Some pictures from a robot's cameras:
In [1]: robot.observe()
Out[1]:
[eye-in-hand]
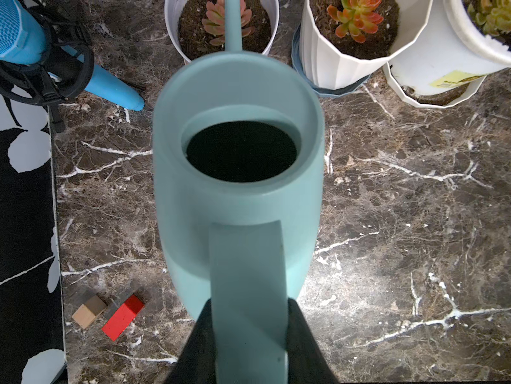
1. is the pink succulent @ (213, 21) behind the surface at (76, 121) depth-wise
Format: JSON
{"value": false}
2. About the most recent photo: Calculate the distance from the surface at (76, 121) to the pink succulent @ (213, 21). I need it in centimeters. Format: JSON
{"value_cm": 28.7}
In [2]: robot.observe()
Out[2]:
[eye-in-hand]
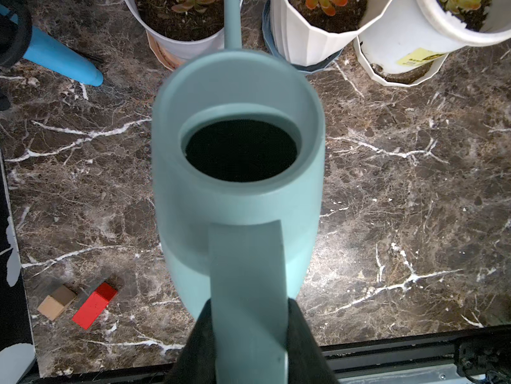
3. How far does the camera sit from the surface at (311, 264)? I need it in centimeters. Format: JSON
{"value_cm": 38.5}
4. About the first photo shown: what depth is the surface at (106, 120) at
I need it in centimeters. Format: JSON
{"value_cm": 36.1}
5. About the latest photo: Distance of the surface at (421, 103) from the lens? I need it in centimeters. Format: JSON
{"value_cm": 36.7}
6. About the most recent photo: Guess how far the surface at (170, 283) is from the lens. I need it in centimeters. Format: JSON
{"value_cm": 36.9}
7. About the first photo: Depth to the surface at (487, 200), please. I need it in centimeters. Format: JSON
{"value_cm": 35.6}
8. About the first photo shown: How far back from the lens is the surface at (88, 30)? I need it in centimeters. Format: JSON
{"value_cm": 35.5}
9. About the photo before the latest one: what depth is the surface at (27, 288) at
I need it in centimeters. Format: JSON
{"value_cm": 36.2}
